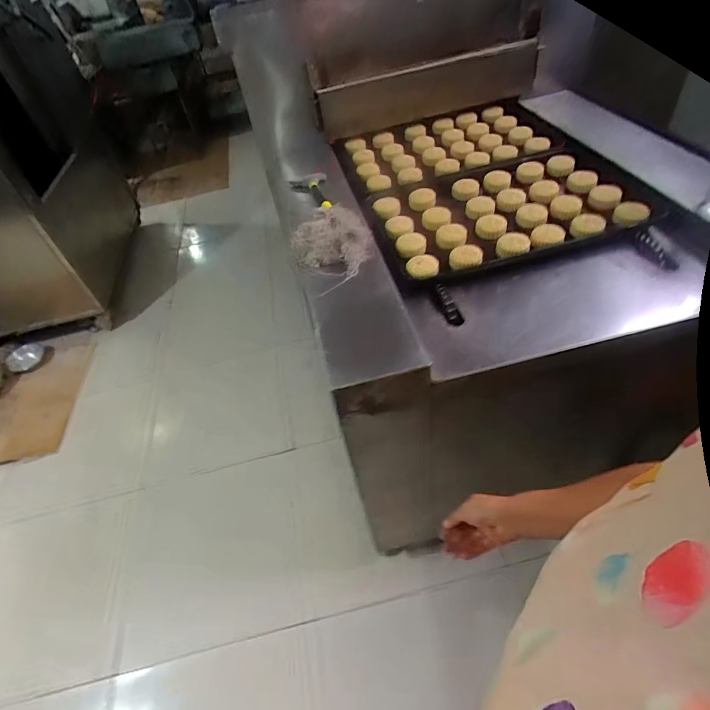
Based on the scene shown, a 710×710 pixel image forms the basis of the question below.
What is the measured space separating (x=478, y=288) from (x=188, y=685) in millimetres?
1300

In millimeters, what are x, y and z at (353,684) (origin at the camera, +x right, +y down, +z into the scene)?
(-3, 897, 1174)

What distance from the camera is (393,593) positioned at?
50.78 inches

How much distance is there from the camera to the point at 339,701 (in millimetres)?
1154

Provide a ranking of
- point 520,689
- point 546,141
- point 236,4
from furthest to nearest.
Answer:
point 546,141, point 236,4, point 520,689

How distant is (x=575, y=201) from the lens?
1.067 m

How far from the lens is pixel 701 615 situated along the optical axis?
0.216 m

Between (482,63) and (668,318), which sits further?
(482,63)

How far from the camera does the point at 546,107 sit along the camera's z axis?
4.837 ft

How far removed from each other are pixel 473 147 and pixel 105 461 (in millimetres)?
1989

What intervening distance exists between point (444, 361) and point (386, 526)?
55.5 centimetres

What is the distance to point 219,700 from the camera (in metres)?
1.170

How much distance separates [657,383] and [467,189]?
68.4 centimetres

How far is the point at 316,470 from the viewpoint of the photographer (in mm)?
1625

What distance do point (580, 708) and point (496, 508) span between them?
0.396 m

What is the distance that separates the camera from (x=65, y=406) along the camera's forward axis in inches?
77.98

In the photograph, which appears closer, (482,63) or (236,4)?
(236,4)

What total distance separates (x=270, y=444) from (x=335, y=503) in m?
0.376

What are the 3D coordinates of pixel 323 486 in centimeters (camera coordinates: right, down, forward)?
(-11.7, 49.5, 162.2)

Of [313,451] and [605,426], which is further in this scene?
[313,451]

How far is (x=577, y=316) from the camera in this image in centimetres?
84.4

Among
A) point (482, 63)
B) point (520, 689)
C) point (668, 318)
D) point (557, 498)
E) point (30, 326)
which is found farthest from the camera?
point (30, 326)

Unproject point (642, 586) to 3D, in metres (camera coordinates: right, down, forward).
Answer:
(0.171, 0.138, 0.257)
